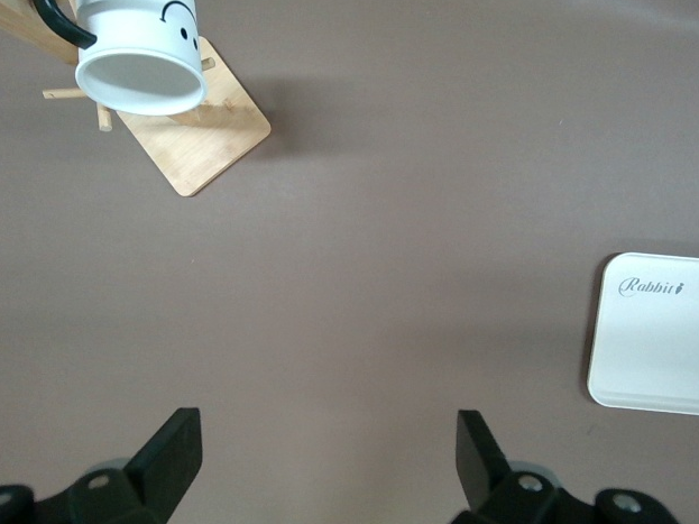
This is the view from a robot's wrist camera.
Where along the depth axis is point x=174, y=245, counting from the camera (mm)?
Close to 621 millimeters.
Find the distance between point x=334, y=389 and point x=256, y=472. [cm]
Best guess: 17.7 centimeters.
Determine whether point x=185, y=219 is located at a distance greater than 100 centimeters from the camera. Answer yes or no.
no
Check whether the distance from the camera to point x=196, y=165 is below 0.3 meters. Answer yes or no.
no
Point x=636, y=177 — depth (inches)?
23.0 inches, roughly.
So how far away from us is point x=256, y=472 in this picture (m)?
Approximately 0.645 meters.
